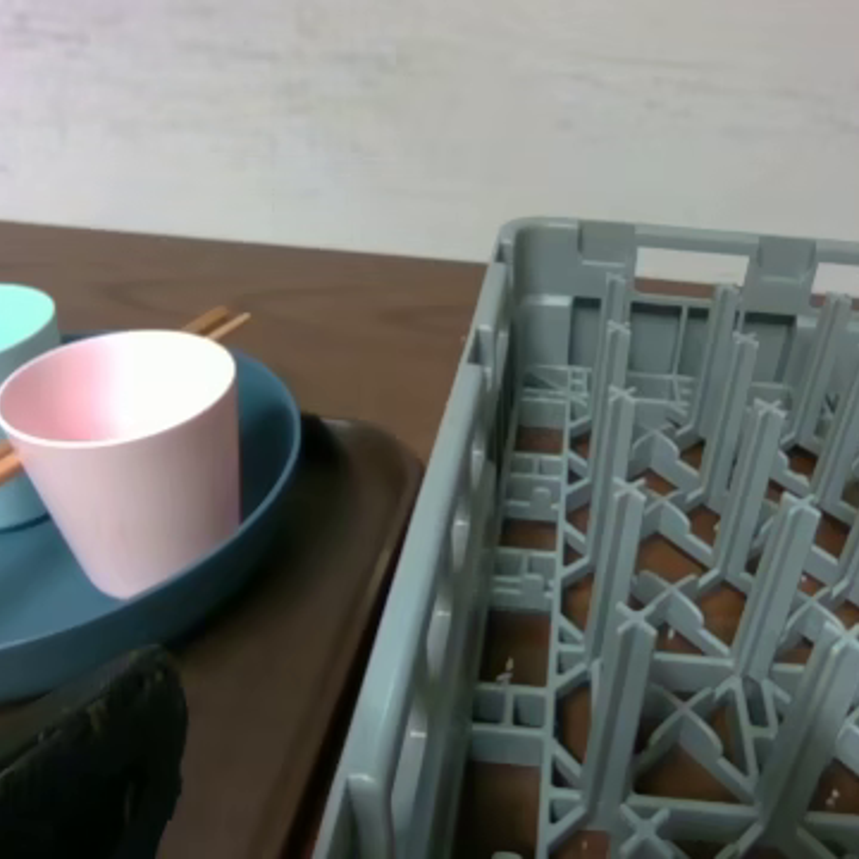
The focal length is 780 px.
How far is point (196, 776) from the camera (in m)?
0.241
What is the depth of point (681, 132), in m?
0.540
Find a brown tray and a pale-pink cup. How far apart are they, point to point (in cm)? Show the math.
Brown tray: at (275, 654), depth ~ 28.1 cm
Pale-pink cup: at (115, 409), depth ~ 29.9 cm
Offset across the image ~ 11.3 cm
Depth offset = 29.9 - 28.1 = 1.8 cm
Straight-line distance = sqrt(offset across the image**2 + depth offset**2) = sqrt(11.3**2 + 1.8**2) = 11.4 cm
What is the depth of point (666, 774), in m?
0.247
